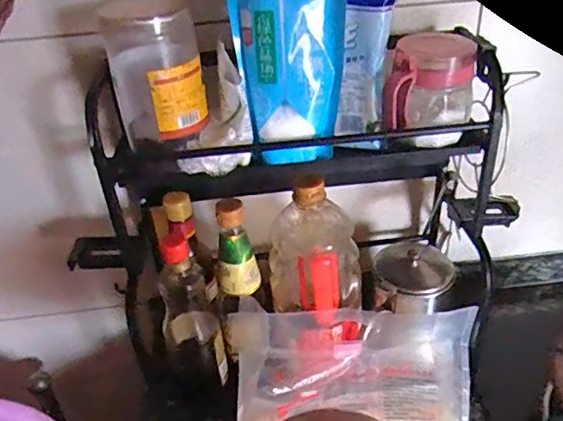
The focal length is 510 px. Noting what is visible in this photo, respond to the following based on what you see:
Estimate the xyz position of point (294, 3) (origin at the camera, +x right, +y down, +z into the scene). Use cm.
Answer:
(1.2, -18.5, 45.7)

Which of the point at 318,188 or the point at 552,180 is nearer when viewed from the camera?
the point at 318,188

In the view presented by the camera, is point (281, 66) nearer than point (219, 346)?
Yes

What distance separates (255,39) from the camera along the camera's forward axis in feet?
1.54

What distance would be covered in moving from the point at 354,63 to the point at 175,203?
0.843 ft

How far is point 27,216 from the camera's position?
71.0 cm

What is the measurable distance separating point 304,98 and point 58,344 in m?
0.59

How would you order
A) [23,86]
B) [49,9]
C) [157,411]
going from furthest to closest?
1. [157,411]
2. [23,86]
3. [49,9]

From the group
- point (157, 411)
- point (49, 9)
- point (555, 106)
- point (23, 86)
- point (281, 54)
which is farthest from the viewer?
point (555, 106)

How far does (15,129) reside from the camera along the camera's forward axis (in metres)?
0.64

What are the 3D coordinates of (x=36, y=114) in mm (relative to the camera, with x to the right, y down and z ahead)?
(-301, -118, 633)

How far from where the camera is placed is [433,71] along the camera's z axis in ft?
1.67

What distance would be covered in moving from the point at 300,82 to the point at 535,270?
550 millimetres

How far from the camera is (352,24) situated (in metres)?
0.49

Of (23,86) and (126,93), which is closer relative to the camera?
(126,93)

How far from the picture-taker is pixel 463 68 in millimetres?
506

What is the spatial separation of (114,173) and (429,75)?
336 mm

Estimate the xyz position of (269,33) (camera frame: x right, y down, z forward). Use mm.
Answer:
(-11, -159, 464)

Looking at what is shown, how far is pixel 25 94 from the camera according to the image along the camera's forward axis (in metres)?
0.61

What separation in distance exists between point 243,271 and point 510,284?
18.20 inches

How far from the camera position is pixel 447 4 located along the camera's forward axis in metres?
0.60

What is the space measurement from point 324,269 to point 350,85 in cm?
19.8

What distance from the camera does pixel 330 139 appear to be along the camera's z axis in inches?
20.46
